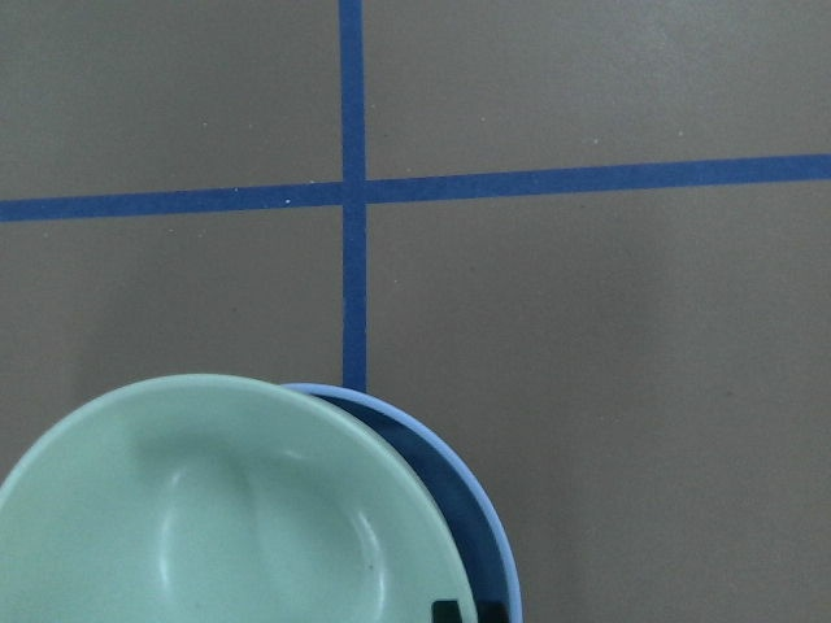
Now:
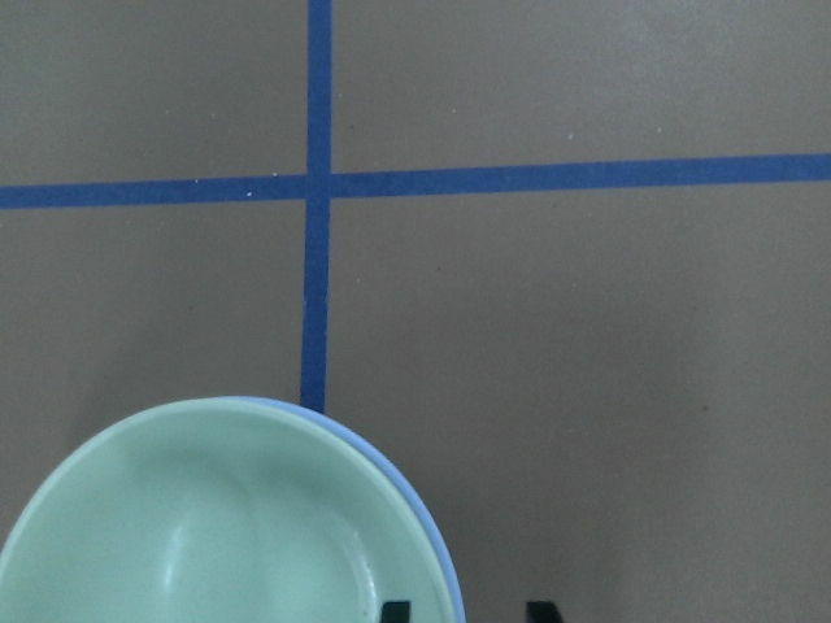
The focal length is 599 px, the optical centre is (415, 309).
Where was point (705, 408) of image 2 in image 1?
[730, 396]
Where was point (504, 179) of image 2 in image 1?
[533, 183]
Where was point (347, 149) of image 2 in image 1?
[381, 157]
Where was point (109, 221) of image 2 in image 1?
[153, 229]
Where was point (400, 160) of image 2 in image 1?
[433, 166]
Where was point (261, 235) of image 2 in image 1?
[301, 240]
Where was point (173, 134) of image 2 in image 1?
[212, 144]
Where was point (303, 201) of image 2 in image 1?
[340, 207]
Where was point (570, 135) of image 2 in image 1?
[595, 140]
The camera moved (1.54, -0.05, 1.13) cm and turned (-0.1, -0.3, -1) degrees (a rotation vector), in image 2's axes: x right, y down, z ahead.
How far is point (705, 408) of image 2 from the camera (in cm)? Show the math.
Match in image 1: (730, 396)
Lens distortion: small
With the camera's turn undone = (730, 396) rotated by (0.1, 0.3, 1) degrees = (732, 401)
Disparity in x = 732 - 705 = 27 px
Pixels from centre = 732 - 415 = 317 px
Depth = (focal length · move right - pixels from centre · move ahead) / disparity = (599 · 1.54 - 317 · 1.13) / 27 = (922.46 - 358.21) / 27 = 564.25 / 27 = 20.9 cm
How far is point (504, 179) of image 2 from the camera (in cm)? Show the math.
Match in image 1: (533, 183)
Lens distortion: small
With the camera's turn undone = (533, 183) rotated by (0.1, 0.3, 1) degrees = (538, 184)
Disparity in x = 538 - 504 = 34 px
Pixels from centre = 538 - 415 = 123 px
Depth = (focal length · move right - pixels from centre · move ahead) / disparity = (599 · 1.54 - 123 · 1.13) / 34 = (922.46 - 138.99) / 34 = 783.47 / 34 = 23.0 cm
